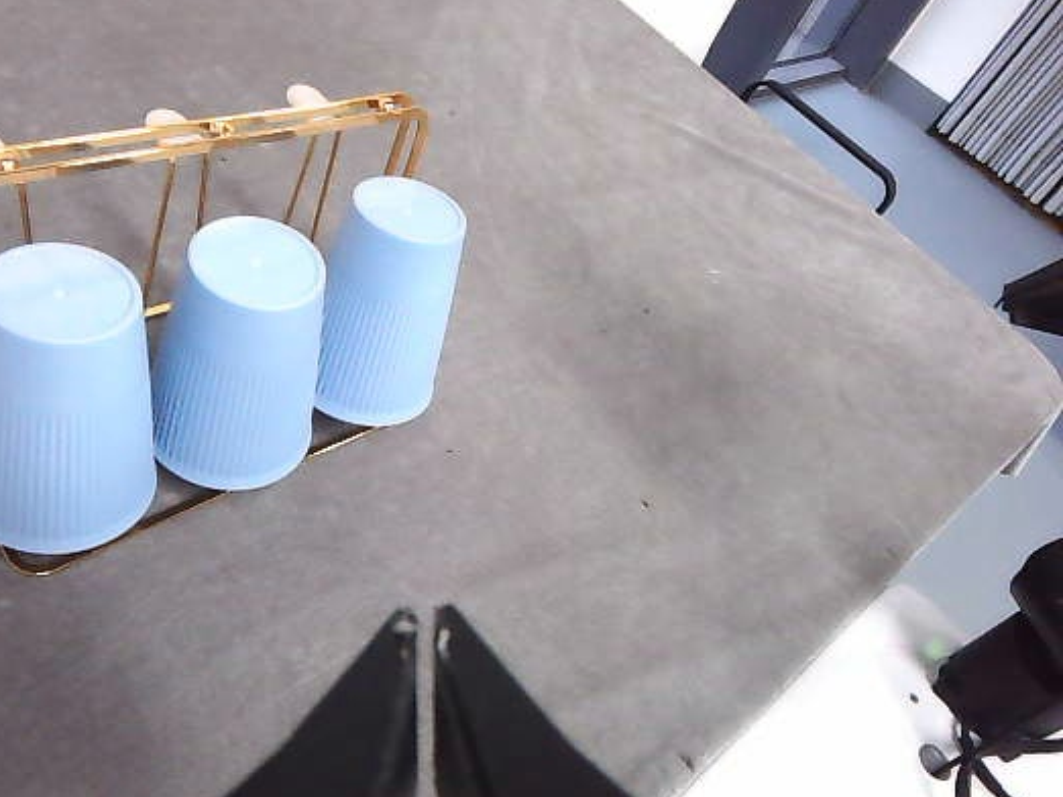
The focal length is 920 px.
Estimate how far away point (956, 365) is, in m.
0.803
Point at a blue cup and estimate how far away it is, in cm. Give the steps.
Pixel: (56, 475)
Opposite edges: (53, 243), (53, 553)
Size in the image = 553 − 243 = 310 px
Real size ≈ 12.7 cm
Depth = focal length × real size ÷ size in the image = 920 × 12.7 ÷ 310 = 37.7 cm
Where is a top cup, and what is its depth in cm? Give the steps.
Pixel: (396, 255)
Opposite edges: (361, 422), (409, 179)
Size in the image = √((409 − 361)² + (422 − 179)²) = 248 px
Real size ≈ 12.6 cm
Depth = focal length × real size ÷ size in the image = 920 × 12.6 ÷ 248 = 46.7 cm
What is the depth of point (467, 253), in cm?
68.6
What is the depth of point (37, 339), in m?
0.321
